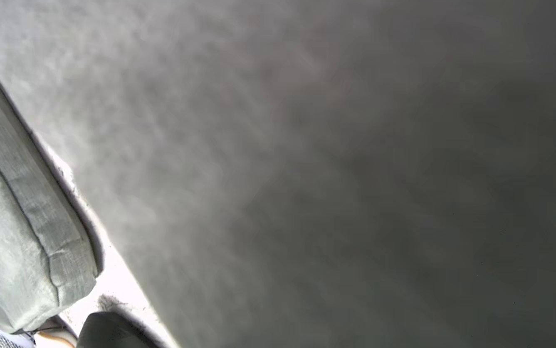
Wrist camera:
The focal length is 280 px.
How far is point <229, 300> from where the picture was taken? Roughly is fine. 92mm.
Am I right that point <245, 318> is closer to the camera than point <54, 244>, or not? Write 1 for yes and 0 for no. 1
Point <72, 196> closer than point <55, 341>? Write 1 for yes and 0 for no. 1
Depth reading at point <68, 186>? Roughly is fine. 144mm.
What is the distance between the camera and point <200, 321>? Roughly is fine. 112mm.
